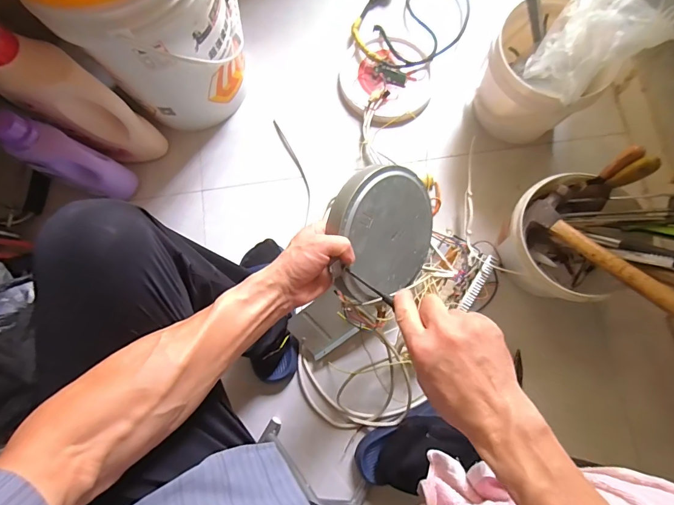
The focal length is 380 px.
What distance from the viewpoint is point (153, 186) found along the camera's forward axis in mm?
897

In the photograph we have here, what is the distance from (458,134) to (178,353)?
30.15 inches

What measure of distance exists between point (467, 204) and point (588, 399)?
45.0 centimetres

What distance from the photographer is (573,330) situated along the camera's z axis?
76.5cm

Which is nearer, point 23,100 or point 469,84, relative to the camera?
point 23,100

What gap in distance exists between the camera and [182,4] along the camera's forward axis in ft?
1.95

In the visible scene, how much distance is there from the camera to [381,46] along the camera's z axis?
2.902 feet

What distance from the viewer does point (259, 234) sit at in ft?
2.79

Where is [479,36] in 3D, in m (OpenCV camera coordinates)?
(0.345, -0.523, 0.896)

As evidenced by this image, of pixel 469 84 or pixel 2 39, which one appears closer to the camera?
pixel 2 39

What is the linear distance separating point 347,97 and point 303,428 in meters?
0.72

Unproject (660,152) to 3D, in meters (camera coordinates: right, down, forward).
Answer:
(0.664, -0.206, 0.755)

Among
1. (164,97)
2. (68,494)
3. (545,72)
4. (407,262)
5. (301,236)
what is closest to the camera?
(68,494)

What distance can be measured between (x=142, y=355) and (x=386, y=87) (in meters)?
0.76

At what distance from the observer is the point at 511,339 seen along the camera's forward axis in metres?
0.79

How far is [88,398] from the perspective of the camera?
0.32 m

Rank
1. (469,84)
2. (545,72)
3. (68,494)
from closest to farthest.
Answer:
(68,494) → (545,72) → (469,84)

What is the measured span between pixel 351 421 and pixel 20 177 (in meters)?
0.85

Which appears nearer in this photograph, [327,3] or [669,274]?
[669,274]

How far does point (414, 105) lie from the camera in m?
0.88

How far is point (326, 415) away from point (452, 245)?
43.2 cm

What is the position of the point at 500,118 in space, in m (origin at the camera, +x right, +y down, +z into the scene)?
(0.344, -0.283, 0.784)

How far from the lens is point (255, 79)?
904 mm
